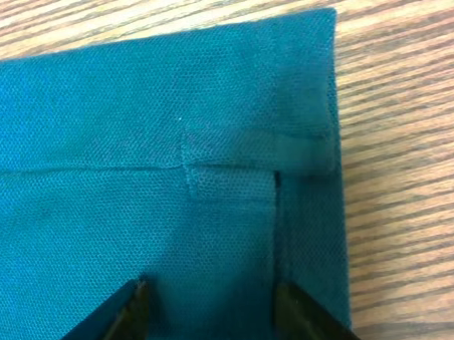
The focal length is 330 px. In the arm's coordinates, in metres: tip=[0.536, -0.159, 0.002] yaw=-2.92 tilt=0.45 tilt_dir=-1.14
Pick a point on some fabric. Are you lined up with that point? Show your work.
Fabric: at (106, 164)
Spot straight below the gripper: (210, 296)
Error right in the picture ≈ -0.033 m
Error up in the picture ≈ 0.039 m
Picture right, in the arm's axes = (cos(yaw), sin(yaw)) = (cos(-2.92), sin(-2.92)) = (-0.976, -0.220)
Picture up, in the arm's axes = (-sin(yaw), cos(yaw)) = (0.220, -0.976)
Move = error right × picture right + error up × picture up = -0.033 × (-0.976, -0.220) + 0.039 × (0.220, -0.976) = (0.041, -0.031) m
New position = tip + move = (0.536, -0.159) + (0.041, -0.031) = (0.577, -0.190) m
Distance to move = √(0.041² + (-0.031)²) = 0.051 m
Lined up (within 0.02 m)? 0.051 ≥ 0.02, so no
